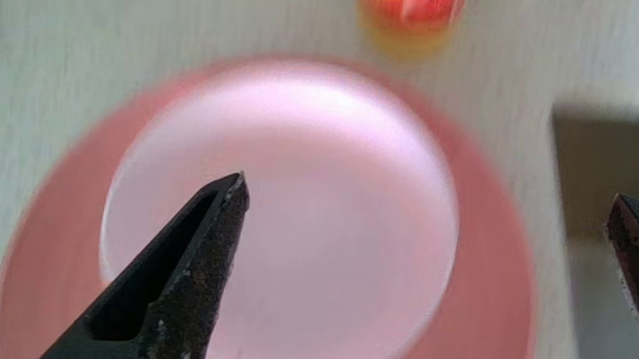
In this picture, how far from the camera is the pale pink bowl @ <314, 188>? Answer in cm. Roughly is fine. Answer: 22 cm
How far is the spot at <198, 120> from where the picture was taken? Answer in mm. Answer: 213 mm
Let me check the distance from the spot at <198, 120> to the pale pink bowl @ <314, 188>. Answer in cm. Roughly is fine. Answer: 5 cm
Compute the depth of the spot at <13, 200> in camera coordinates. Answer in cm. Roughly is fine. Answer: 24 cm
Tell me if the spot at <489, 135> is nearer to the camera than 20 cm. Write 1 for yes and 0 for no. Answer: 0
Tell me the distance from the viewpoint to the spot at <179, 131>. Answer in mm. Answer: 208 mm
